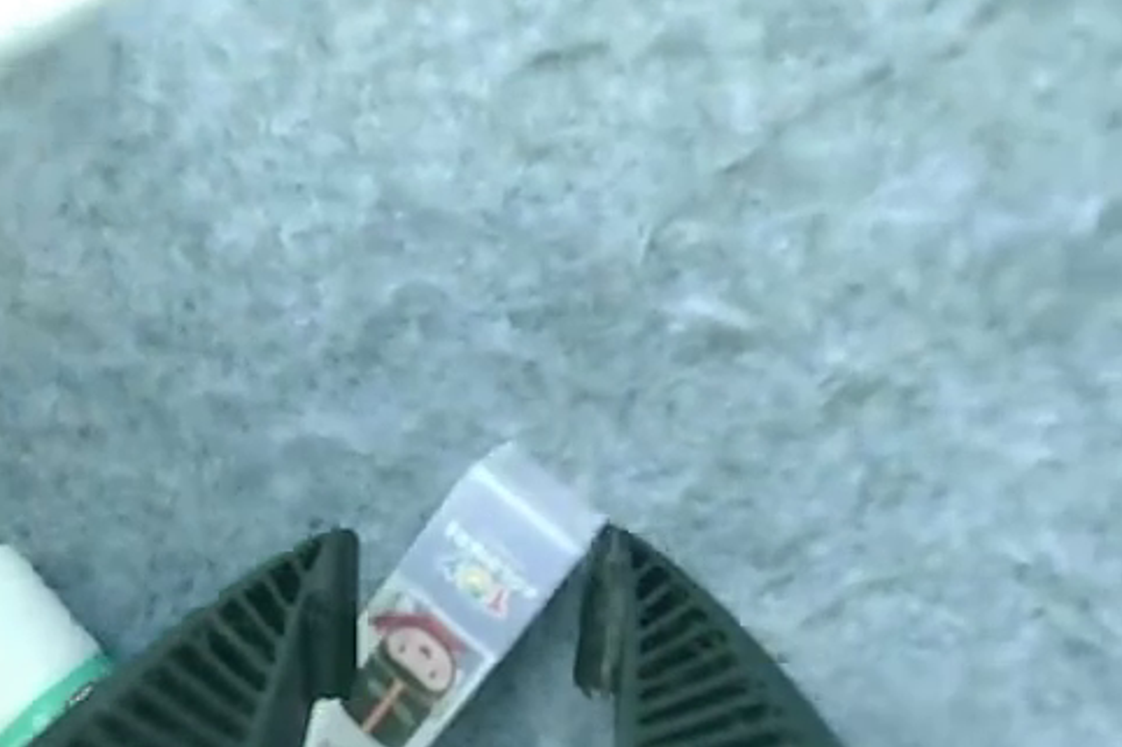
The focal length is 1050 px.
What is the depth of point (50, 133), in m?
0.148
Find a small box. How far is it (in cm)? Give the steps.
Position in the image: (506, 538)
Opposite edges: (359, 629), (460, 708)
Apparent size = sqrt((460 - 359)^2 + (708 - 629)^2) = 128 px
True size ≈ 1.4 cm
Distance from the camera = focal length * true size / apparent size = 1050 * 1.4 / 128 = 11.5 cm
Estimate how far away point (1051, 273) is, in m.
0.110
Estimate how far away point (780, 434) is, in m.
0.121
